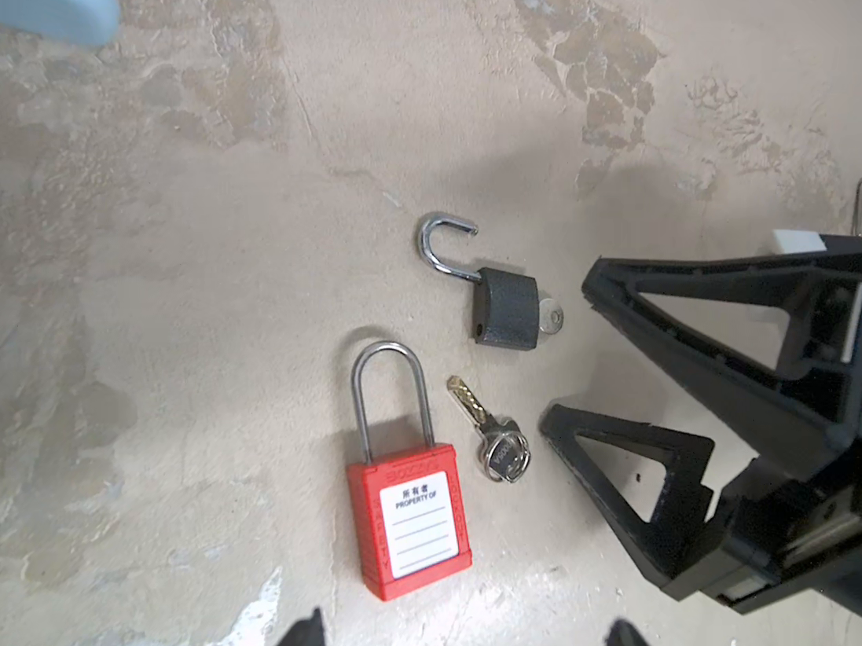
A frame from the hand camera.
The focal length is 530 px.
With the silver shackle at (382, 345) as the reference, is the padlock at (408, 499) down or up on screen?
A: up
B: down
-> B: down
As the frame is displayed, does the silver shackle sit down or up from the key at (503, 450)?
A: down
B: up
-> B: up
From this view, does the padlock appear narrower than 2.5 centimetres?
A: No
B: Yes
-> A: No
